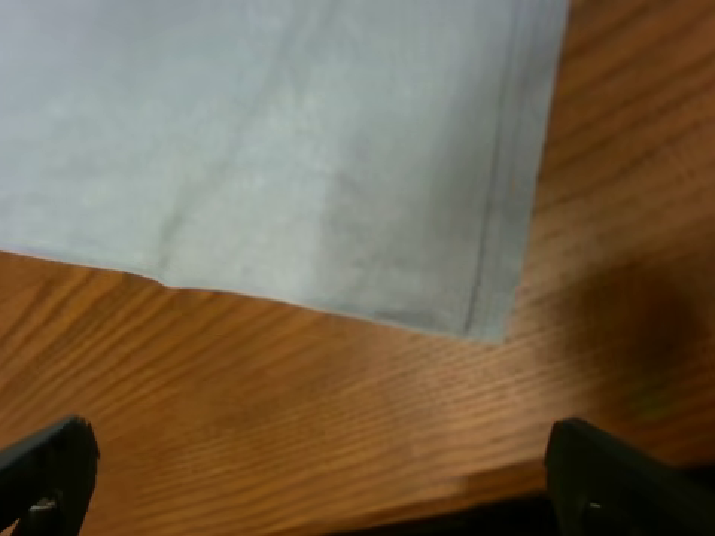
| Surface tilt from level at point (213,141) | 1° |
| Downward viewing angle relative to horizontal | 63° |
